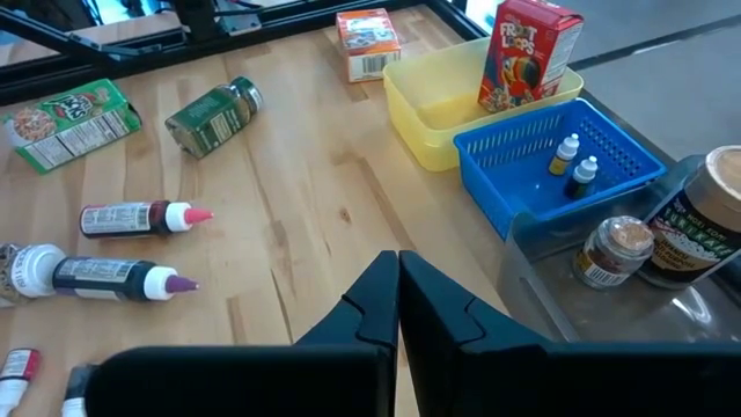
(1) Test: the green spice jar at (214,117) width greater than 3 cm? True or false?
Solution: True.
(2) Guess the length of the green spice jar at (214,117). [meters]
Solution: About 0.112 m.
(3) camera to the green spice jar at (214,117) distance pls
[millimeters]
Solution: About 426 mm.
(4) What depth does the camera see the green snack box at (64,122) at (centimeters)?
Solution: About 42.9 cm.
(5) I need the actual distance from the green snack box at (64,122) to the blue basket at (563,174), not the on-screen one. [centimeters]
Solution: About 55.8 cm.
